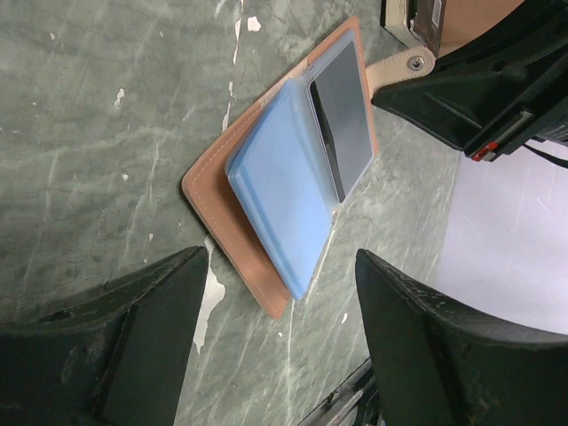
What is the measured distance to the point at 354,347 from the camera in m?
0.345

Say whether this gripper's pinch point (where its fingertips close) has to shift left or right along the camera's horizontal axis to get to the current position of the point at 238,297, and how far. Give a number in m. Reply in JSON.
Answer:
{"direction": "left", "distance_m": 0.024}

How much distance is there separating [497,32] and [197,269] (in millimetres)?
245

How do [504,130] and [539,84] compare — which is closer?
[539,84]

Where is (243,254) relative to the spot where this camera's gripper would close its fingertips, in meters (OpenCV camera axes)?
(-0.020, 0.000, 0.017)

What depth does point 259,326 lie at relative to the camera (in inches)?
7.95

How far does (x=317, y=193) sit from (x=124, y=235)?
0.113 meters

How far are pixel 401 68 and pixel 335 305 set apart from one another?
7.32 inches

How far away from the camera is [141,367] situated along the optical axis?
8.0cm

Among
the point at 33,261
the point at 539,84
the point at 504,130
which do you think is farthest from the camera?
the point at 504,130

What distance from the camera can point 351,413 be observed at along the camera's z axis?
375mm

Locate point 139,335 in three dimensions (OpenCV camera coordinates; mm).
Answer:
(-33, 28, 79)

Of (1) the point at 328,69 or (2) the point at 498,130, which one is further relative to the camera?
(2) the point at 498,130

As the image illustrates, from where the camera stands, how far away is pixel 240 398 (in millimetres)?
200

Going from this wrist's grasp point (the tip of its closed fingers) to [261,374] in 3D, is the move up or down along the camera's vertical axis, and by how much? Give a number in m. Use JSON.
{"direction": "down", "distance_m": 0.080}

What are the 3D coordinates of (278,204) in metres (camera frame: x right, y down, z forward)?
(-0.002, -0.005, 0.169)

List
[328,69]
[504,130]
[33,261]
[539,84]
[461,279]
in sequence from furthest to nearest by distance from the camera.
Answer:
[461,279], [504,130], [539,84], [328,69], [33,261]

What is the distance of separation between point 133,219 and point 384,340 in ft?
0.307

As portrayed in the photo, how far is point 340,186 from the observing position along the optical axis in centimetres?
22.5

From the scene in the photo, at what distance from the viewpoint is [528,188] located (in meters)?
0.611

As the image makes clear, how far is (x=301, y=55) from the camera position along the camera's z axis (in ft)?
0.607

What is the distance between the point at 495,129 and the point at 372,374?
0.297 meters

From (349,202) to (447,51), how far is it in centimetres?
23.5

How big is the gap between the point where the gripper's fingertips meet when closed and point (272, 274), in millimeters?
40

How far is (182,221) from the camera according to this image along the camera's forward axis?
0.466 ft

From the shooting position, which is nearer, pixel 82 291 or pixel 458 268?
pixel 82 291

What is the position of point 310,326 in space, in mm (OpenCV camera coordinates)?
(20, 82, 256)
